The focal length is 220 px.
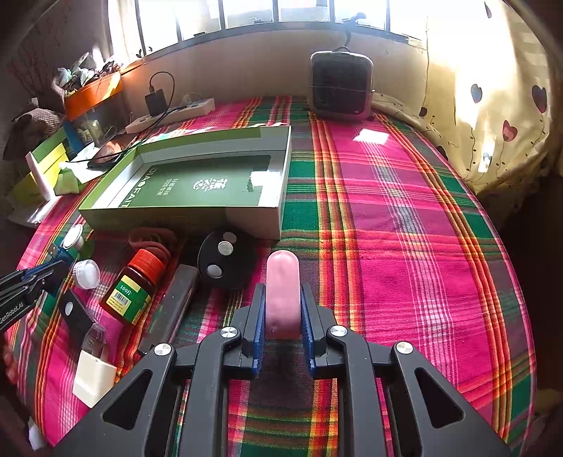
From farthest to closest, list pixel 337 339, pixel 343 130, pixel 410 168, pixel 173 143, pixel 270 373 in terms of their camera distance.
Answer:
pixel 343 130
pixel 173 143
pixel 410 168
pixel 270 373
pixel 337 339

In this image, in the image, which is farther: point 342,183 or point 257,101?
point 257,101

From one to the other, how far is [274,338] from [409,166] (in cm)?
26.5

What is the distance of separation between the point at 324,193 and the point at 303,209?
0.103ft

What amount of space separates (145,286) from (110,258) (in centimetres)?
8.9

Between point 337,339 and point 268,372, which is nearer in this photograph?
point 337,339

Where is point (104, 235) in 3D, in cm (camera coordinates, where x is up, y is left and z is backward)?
(0.0, 20.4, -19.1)

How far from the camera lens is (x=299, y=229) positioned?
0.587 feet

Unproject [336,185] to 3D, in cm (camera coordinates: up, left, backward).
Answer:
(5.3, -5.9, -21.6)

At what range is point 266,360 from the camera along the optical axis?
114mm

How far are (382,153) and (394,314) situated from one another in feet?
0.748

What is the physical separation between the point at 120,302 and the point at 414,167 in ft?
1.125

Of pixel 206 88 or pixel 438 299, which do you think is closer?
pixel 438 299

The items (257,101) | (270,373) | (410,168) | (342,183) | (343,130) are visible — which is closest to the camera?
(270,373)

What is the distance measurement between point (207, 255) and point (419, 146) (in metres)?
0.360

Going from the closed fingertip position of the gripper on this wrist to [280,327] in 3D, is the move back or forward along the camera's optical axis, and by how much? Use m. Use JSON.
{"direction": "back", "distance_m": 0.027}

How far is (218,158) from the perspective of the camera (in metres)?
0.265

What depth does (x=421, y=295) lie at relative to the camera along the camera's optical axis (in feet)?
0.429

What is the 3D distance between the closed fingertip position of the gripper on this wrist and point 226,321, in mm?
42

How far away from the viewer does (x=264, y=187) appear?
0.216 m

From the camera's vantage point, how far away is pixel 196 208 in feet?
0.501

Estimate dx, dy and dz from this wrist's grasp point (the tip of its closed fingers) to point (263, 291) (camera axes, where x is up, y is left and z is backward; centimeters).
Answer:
(0.7, 1.0, 1.7)

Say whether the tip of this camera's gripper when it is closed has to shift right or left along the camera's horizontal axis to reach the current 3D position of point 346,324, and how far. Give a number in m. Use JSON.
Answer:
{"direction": "right", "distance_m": 0.041}

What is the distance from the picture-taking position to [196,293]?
146 mm

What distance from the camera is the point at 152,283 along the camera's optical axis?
13.5 centimetres

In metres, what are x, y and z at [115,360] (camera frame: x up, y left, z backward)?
(-0.094, 0.124, -0.107)

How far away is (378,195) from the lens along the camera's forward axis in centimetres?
20.2
